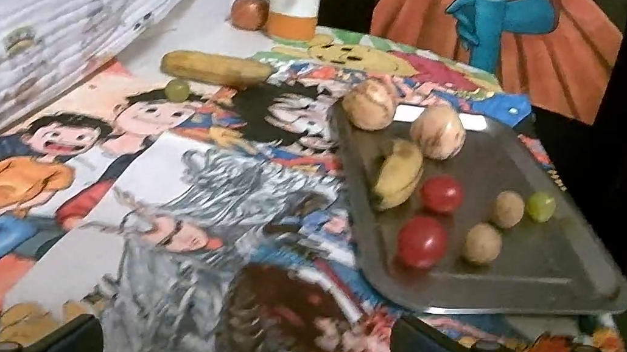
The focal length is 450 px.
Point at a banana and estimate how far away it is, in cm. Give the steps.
Position in the image: (398, 175)
Endpoints: (378, 167), (416, 186)
Apparent size = sqrt((416 - 378)^2 + (186 - 167)^2) = 42 px
Real size ≈ 3.0 cm
Distance = focal length * real size / apparent size = 450 * 3.0 / 42 = 32.1 cm
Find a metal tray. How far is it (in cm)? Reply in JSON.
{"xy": [547, 275], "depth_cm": 25.9}
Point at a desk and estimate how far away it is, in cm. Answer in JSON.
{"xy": [133, 214], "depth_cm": 27.6}
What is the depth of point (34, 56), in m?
0.33
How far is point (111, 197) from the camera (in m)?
0.29
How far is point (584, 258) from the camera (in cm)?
26.8
